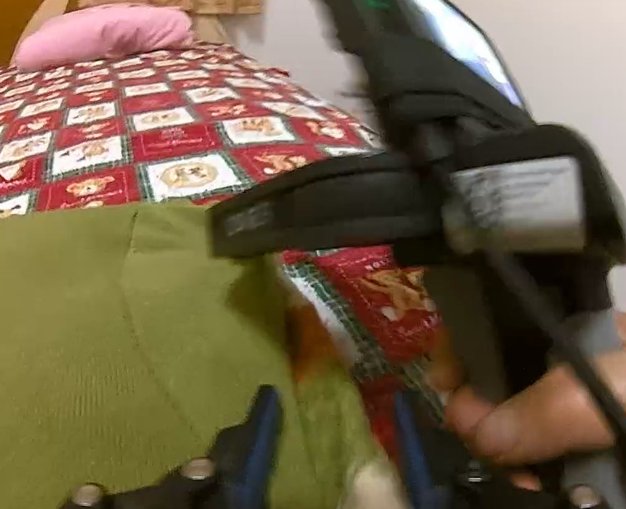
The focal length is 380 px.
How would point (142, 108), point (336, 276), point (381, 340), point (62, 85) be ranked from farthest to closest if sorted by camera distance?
point (62, 85), point (142, 108), point (336, 276), point (381, 340)

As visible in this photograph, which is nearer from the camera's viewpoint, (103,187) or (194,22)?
(103,187)

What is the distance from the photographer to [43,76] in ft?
2.322

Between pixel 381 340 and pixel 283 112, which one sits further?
pixel 283 112

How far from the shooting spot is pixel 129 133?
1.292 feet

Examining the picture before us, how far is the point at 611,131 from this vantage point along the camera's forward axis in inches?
29.27

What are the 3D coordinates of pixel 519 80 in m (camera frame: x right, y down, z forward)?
(0.611, -0.553, 0.954)

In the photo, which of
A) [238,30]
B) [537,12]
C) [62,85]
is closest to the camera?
[62,85]

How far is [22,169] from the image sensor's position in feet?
1.011

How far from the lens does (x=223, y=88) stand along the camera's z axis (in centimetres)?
59.5

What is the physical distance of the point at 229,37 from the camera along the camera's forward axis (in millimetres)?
1452

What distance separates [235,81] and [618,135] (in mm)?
935

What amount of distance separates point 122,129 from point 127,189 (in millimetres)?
169

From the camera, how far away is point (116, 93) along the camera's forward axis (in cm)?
54.6

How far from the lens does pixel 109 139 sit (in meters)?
0.373

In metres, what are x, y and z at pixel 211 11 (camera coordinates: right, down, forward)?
(-0.414, -0.992, 1.279)

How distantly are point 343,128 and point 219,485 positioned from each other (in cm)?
48.6

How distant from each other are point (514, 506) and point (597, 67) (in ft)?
3.699

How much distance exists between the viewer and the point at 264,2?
1.414 meters

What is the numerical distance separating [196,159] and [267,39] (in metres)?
1.496

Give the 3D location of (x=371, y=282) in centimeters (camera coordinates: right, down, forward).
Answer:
(3.6, 1.7, 23.7)

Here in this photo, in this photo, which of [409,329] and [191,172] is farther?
[191,172]

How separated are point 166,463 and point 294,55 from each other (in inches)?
72.19
